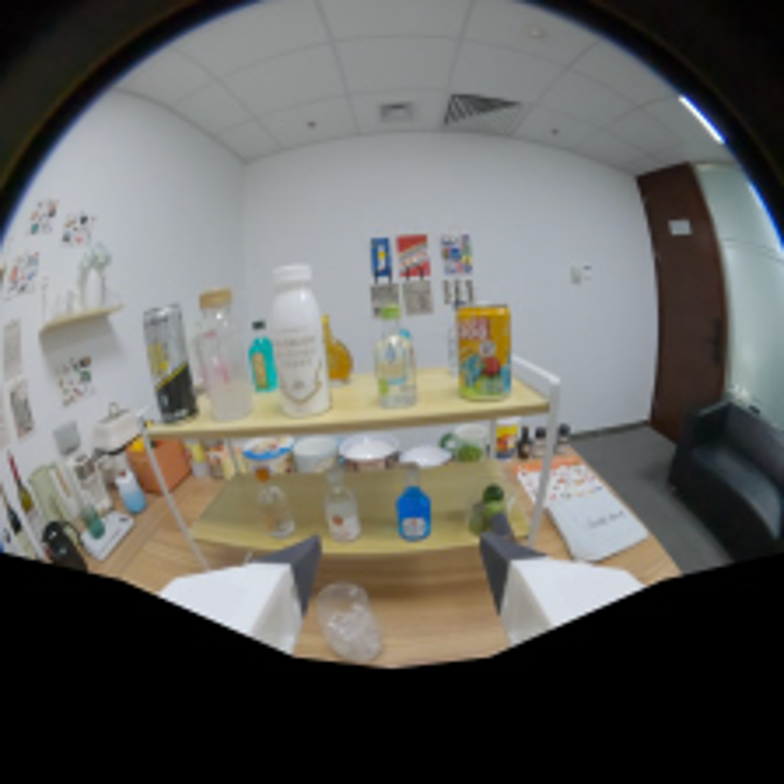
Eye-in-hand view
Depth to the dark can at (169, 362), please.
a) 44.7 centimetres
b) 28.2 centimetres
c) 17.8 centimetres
b) 28.2 centimetres
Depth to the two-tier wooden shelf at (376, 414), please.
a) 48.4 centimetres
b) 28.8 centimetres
b) 28.8 centimetres
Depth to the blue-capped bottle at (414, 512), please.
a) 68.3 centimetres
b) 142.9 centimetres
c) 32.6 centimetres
c) 32.6 centimetres
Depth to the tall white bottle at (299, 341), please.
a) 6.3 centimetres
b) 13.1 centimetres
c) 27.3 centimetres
c) 27.3 centimetres
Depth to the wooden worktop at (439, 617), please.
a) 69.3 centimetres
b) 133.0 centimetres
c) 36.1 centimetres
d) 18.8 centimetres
c) 36.1 centimetres
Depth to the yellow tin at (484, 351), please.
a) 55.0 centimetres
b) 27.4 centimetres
b) 27.4 centimetres
